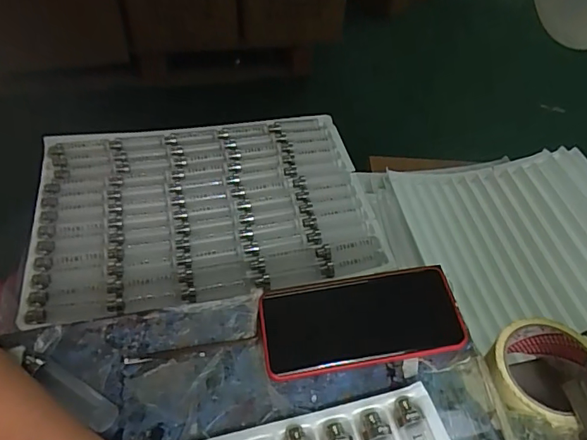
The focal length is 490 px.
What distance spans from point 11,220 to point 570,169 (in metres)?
1.899

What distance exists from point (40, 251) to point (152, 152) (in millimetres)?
225

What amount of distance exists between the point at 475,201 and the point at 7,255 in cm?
181.7

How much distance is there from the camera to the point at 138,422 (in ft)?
1.204

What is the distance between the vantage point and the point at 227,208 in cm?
72.3

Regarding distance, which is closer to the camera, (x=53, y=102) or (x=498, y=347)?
(x=498, y=347)

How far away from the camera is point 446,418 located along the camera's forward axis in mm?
356

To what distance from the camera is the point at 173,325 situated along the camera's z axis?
41.6 cm

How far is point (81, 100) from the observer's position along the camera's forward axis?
1672 mm

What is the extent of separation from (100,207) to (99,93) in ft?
3.616

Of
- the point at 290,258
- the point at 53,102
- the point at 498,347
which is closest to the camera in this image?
the point at 498,347

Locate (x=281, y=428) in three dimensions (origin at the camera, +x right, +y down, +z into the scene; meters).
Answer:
(-0.008, 0.148, 0.349)

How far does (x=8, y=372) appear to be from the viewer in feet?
1.088

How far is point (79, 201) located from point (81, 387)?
0.389 m

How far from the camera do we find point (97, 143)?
2.588 feet

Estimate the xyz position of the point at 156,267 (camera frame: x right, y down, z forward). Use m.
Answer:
(-0.176, 0.061, 0.644)

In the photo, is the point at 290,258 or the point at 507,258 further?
the point at 507,258

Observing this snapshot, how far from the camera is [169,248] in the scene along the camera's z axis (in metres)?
0.669

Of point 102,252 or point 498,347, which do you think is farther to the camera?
point 102,252

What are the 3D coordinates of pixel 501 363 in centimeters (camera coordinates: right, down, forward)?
(17.2, 11.9, 39.5)

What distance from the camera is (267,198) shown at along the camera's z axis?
73.7 cm

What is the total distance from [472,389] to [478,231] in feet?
2.051

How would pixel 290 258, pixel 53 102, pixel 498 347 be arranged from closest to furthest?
pixel 498 347, pixel 290 258, pixel 53 102
